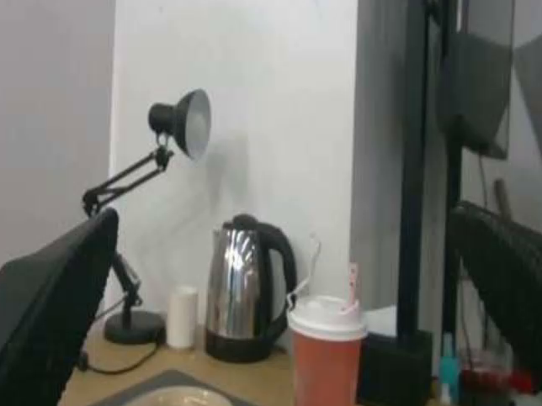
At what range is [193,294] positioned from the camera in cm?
93.0

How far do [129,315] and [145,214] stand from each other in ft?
1.05

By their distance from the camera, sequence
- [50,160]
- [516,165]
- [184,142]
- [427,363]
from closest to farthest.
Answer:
1. [427,363]
2. [184,142]
3. [50,160]
4. [516,165]

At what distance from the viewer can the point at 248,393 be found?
771 mm

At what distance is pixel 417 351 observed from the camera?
0.73 meters

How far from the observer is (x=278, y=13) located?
0.98 meters

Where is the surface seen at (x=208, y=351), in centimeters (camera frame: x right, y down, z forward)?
(-14.2, 25.1, 92.0)

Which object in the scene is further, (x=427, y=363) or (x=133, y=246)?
(x=133, y=246)

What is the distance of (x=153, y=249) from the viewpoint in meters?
1.24

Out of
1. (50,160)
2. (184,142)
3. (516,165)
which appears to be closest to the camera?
(184,142)

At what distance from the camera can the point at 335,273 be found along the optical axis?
0.92 metres

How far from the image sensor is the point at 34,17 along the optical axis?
118.3cm

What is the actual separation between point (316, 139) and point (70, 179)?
0.82m

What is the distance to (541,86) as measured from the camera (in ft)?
5.33

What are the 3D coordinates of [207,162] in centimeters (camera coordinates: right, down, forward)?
(-17.7, -8.3, 111.6)

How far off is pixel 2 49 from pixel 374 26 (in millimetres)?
1054

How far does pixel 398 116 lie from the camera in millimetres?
1075

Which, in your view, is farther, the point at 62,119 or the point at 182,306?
the point at 62,119

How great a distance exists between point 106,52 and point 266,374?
3.111 feet

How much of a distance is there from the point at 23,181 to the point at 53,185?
0.270ft

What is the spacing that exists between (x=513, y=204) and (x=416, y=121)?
2.06 m

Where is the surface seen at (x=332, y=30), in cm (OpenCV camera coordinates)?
(13.6, -29.1, 91.0)
